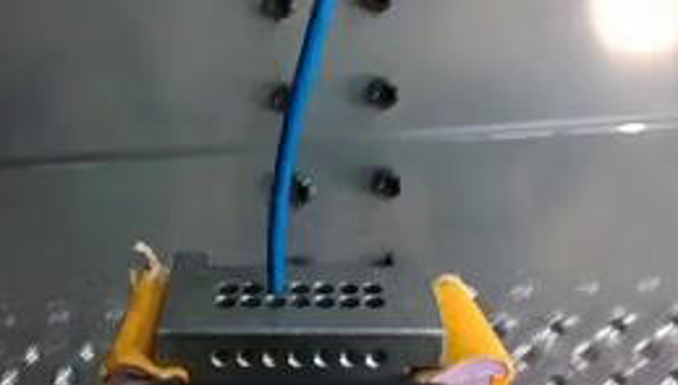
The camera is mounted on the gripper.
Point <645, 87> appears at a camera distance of 25.2cm.
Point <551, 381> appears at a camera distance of 27.8cm.
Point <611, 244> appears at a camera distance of 26.5cm.
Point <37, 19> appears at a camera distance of 24.5cm.
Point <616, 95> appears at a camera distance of 25.3cm.
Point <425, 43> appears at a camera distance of 24.8cm.
